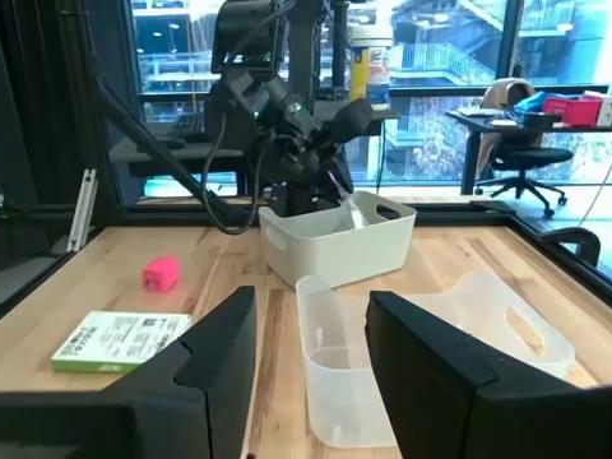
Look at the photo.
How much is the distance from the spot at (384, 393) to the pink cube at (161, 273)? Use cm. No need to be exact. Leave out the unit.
47
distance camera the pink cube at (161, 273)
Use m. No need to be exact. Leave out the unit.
0.52
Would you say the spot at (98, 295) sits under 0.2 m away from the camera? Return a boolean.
False
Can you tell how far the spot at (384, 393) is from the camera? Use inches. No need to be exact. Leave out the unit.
4
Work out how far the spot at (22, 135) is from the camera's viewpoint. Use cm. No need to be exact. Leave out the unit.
238
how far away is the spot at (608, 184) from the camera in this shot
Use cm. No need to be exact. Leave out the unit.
374
